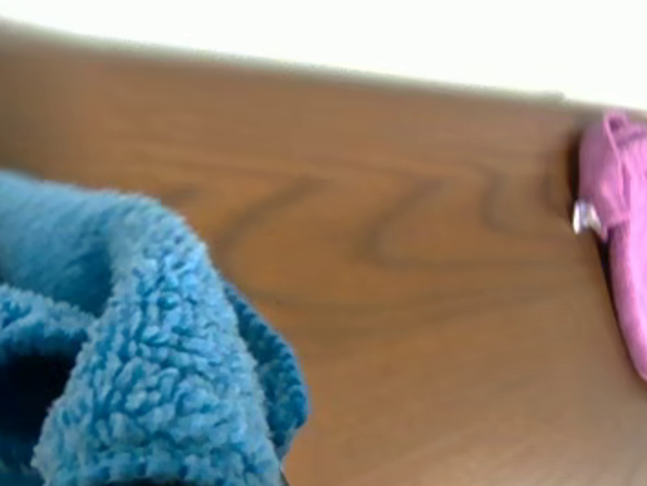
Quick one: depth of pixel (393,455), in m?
0.326 meters, roughly.

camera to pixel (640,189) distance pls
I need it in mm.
Around 556 millimeters.

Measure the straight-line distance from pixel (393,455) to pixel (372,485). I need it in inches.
roughly 0.9 inches

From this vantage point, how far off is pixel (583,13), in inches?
18.4 inches from the camera.

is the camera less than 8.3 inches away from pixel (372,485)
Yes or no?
no

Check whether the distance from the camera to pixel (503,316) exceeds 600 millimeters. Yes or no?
no

